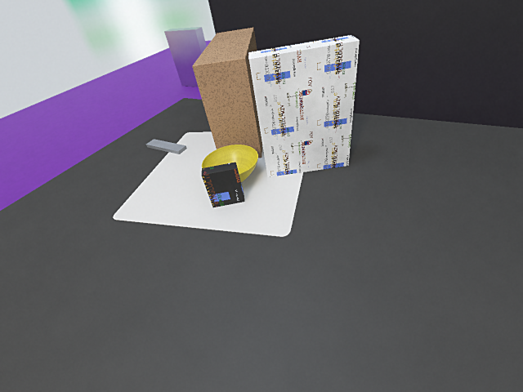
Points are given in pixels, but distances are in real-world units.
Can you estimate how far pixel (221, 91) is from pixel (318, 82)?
Approx. 154 mm

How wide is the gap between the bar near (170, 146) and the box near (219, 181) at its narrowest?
Approx. 182 mm

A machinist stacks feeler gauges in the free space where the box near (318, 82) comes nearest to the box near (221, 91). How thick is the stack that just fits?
Approx. 34 mm

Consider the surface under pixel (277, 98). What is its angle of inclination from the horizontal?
Approx. 90 degrees

